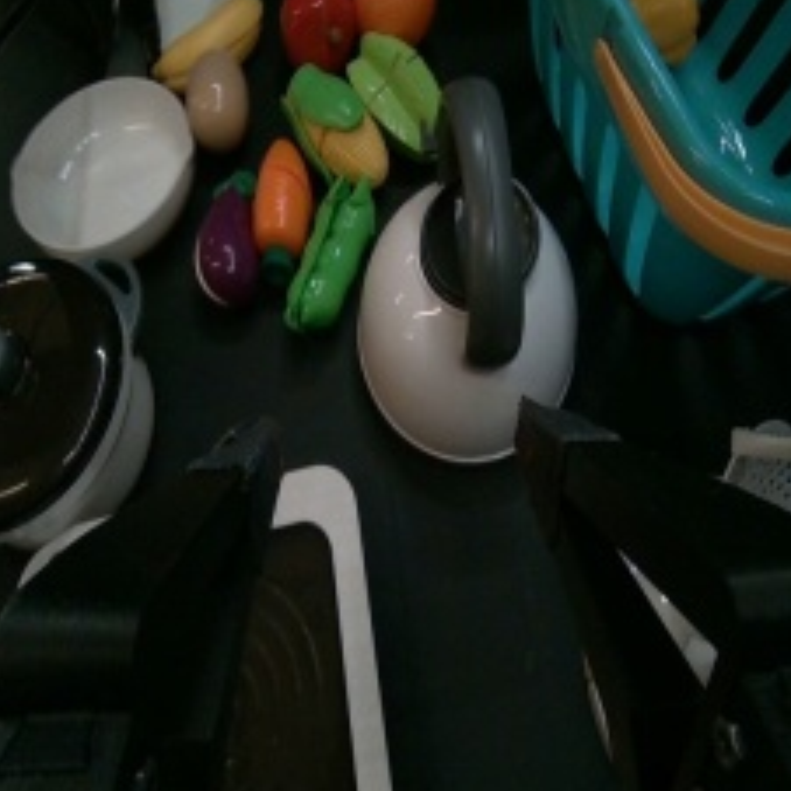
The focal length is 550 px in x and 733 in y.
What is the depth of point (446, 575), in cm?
27.0
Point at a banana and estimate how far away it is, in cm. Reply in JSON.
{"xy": [236, 26], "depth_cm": 37.3}
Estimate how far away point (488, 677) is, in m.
0.252
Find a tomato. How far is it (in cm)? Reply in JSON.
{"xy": [316, 8], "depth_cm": 35.6}
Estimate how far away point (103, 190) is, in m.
0.361
